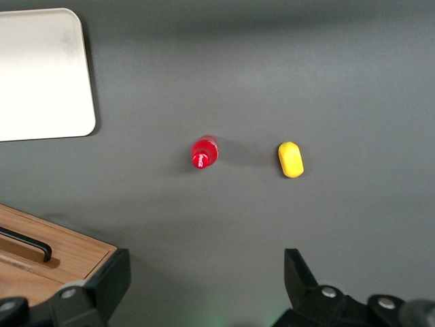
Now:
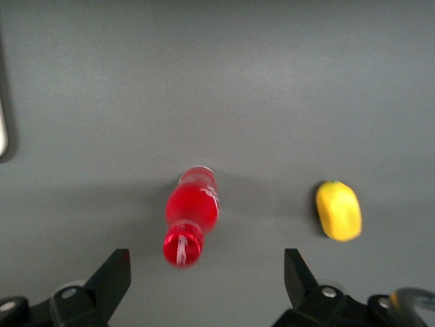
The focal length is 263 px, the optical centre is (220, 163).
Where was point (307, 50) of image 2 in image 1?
[270, 64]
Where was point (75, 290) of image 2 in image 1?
on the gripper
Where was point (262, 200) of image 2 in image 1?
[246, 155]
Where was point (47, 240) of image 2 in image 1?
[118, 181]
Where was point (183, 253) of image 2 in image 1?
[201, 162]
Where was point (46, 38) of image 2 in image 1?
[118, 61]
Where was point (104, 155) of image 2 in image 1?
[151, 129]
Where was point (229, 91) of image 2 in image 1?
[224, 90]
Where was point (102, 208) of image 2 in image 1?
[150, 161]
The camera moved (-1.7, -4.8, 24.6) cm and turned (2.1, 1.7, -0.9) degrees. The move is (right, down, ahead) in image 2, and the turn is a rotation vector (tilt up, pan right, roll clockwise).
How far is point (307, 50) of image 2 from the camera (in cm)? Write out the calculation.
Match in image 1: (270, 64)
Lens distortion: small
With the camera's turn undone = (270, 64) rotated by (-2.1, -1.7, 0.9) degrees = (263, 76)
Shift in x = 263 - 307 = -44 px
Pixels from centre = 263 - 220 = 43 px
Depth = (focal length × move right - pixels from centre × move ahead) / shift = (263 × (-1.7) - 43 × 24.6) / (-44) = (-447.1 - 1057.8) / (-44) = -1504.9 / (-44) = 34.2 cm
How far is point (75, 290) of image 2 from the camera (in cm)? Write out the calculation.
Match in image 1: it moves with the camera, so can't triangulate
Depth ≈ 10.4 cm
